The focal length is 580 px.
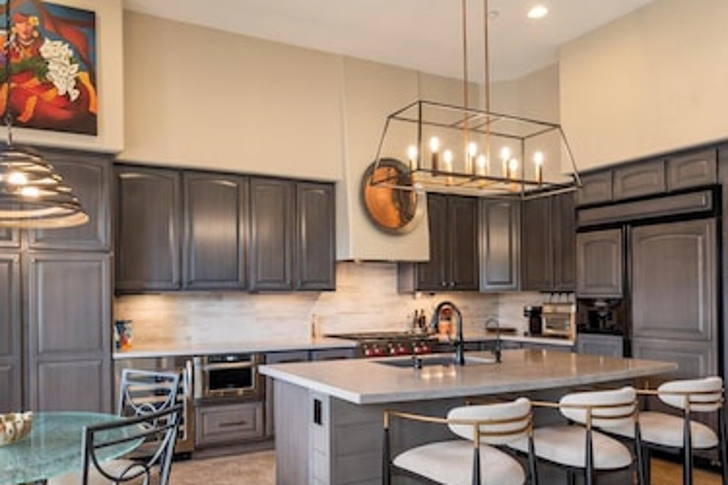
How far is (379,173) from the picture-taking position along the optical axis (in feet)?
18.8

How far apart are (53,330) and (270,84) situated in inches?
111

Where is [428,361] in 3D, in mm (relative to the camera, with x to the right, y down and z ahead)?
(383, 743, 3574)

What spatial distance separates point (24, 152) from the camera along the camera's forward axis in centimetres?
218

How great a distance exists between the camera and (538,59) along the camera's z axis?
20.2 ft

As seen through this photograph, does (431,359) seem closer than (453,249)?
Yes

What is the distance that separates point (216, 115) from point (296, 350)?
2121 millimetres

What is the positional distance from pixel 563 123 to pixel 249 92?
9.36 feet

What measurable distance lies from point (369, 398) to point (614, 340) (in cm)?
331

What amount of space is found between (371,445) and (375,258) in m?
3.00

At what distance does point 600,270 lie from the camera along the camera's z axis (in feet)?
17.2

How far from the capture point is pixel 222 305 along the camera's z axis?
17.2ft

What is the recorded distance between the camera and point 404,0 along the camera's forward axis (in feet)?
15.7

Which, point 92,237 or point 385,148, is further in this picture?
point 385,148

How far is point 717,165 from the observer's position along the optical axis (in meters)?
4.55

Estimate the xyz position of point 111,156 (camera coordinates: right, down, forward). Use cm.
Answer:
(-193, -65, 434)

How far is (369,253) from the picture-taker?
561 centimetres

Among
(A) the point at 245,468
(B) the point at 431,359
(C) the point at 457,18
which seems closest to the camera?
(B) the point at 431,359

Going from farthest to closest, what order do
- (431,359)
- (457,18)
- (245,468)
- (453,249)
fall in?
(453,249) → (457,18) → (245,468) → (431,359)

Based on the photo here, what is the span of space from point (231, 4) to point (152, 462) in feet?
12.3

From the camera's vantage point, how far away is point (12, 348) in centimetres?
377

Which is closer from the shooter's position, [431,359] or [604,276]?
[431,359]

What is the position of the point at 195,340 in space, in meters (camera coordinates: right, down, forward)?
(-1.54, 0.89, 5.06)
